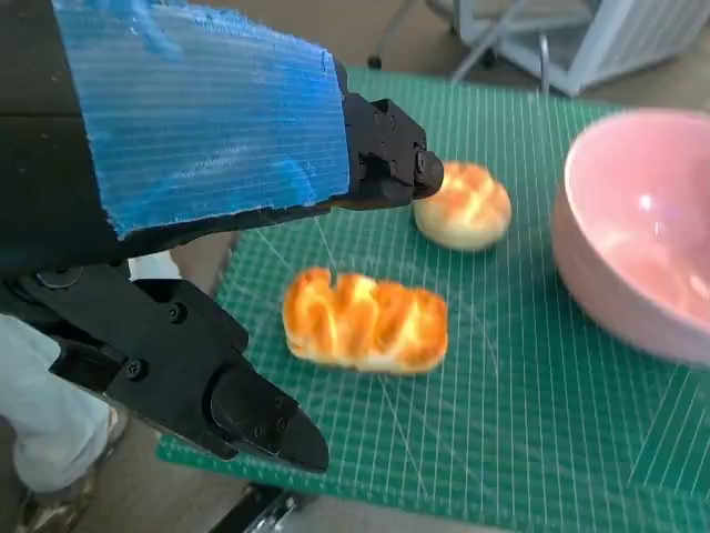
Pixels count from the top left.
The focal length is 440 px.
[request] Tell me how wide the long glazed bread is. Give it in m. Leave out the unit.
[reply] 0.061
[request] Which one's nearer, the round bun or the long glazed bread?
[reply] long glazed bread
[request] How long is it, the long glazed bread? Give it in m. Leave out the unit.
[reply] 0.106
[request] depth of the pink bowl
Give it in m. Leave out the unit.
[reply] 0.342
